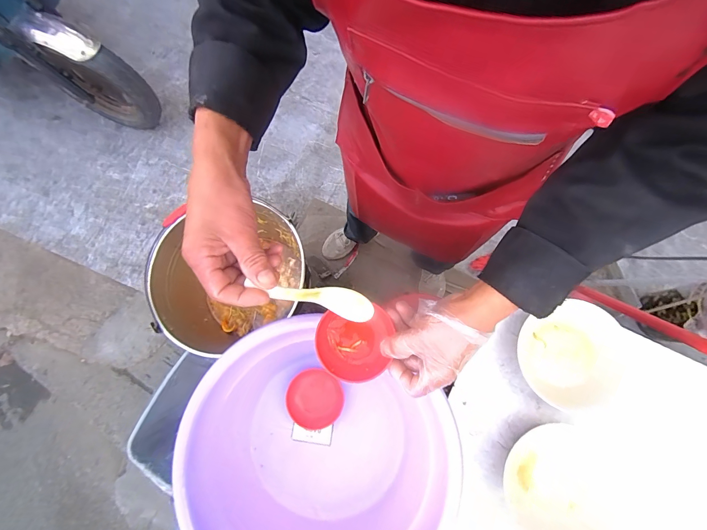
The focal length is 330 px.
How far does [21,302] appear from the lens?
1.40 metres

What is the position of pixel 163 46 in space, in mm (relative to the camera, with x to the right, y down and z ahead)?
(-887, -1022, 1556)

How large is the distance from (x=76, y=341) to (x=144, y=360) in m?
0.31

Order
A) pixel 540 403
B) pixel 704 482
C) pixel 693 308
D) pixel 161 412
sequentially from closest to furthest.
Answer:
pixel 540 403
pixel 704 482
pixel 161 412
pixel 693 308

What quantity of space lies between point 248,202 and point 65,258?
1.55 m

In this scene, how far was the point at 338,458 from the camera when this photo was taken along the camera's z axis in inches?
21.79

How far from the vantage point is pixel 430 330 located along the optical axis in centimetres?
33.3

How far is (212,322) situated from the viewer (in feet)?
2.78

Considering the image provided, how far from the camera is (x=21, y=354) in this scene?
1.38 m

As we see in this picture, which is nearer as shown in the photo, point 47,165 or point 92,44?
point 92,44

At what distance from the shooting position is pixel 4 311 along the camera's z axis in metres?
1.40

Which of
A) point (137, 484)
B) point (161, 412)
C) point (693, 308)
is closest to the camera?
point (161, 412)

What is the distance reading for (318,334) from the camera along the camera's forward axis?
0.39m

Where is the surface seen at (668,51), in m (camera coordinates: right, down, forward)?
(0.178, -0.120, 0.188)

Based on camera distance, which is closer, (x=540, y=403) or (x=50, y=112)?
(x=540, y=403)

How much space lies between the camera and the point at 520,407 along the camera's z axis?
53.0 cm

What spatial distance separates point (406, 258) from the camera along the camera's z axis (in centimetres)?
129.4

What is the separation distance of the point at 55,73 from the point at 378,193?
1317mm

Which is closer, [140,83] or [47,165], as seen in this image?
[140,83]

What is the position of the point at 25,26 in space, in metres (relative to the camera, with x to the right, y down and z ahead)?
(-1.113, -0.811, 1.132)

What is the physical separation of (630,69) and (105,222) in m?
1.75

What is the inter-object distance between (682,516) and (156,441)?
3.883ft

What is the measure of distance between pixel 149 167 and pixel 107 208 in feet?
0.83
